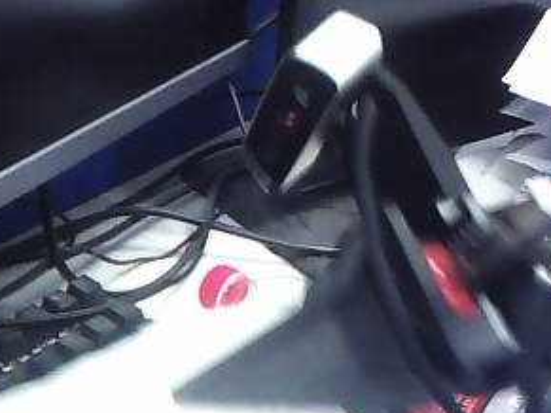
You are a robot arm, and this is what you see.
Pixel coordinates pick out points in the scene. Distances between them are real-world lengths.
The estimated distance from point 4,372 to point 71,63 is fifteen centimetres.
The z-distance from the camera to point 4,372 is forty-one centimetres.
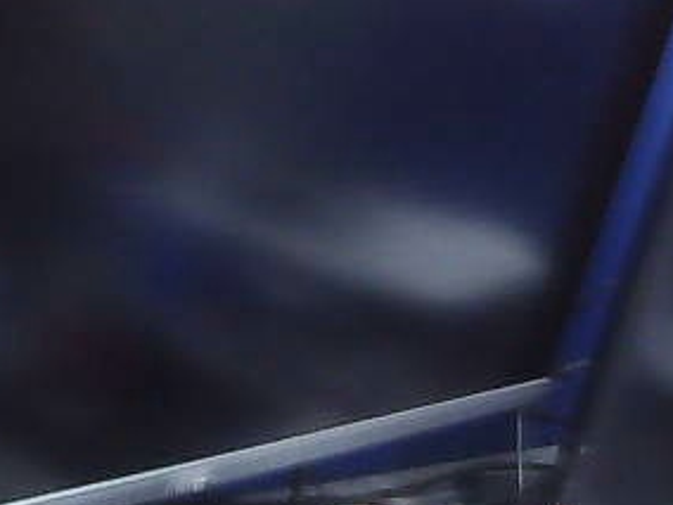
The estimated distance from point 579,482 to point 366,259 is twenty-seven centimetres.
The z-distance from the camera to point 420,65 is fifty-two centimetres.
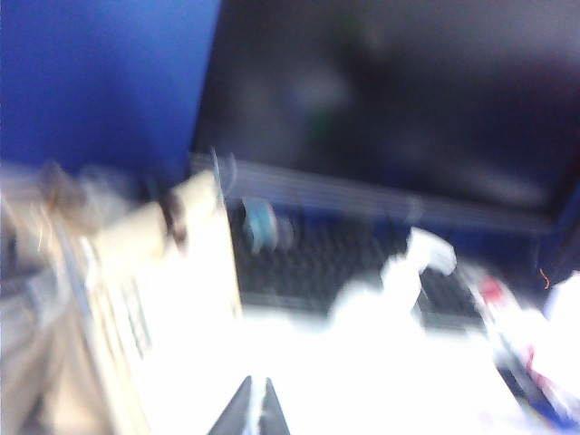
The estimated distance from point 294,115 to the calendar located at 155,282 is twenty-four centimetres.
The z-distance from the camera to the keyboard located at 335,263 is fifty-four centimetres.
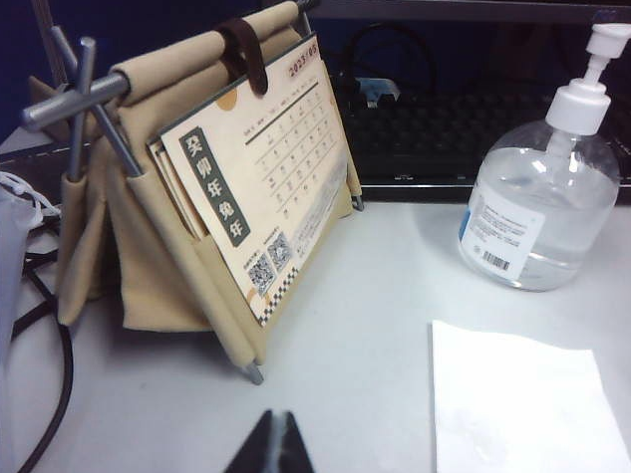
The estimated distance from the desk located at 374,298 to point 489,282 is nine centimetres.
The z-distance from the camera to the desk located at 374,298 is thirty centimetres.
